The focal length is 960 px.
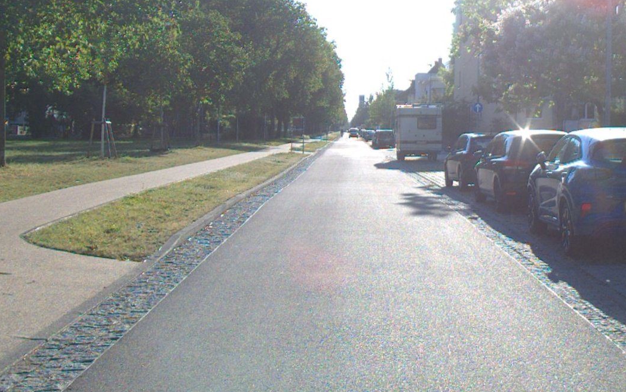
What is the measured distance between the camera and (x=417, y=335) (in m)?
7.37

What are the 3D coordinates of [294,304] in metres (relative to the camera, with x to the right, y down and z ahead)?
(-0.16, 0.91, 8.58)

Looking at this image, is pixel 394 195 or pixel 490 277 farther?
pixel 394 195

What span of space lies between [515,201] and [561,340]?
430 inches

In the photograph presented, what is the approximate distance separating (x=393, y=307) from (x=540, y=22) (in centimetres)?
2501

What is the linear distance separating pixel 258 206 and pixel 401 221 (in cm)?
388

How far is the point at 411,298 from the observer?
874cm

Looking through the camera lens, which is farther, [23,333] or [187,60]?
[187,60]

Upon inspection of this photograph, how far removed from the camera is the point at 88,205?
1657 cm

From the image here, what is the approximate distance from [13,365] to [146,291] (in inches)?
109

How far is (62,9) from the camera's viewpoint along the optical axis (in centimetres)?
2364

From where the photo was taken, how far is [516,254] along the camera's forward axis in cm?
1216

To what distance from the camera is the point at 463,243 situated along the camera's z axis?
13011 mm

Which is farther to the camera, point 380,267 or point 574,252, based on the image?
point 574,252

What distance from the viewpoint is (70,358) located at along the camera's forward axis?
6.91 m

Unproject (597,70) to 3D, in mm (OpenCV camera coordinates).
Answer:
(8618, -3597, 28553)

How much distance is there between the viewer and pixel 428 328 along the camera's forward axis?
7569mm

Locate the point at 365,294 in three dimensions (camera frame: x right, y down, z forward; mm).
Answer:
(491, 872, 9092)

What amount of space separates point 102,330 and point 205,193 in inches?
519

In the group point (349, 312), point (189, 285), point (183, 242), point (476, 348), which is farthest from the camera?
point (183, 242)

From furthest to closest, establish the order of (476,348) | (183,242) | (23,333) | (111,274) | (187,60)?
(187,60), (183,242), (111,274), (23,333), (476,348)

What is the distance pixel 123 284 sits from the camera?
987 cm

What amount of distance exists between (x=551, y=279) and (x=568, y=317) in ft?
6.79
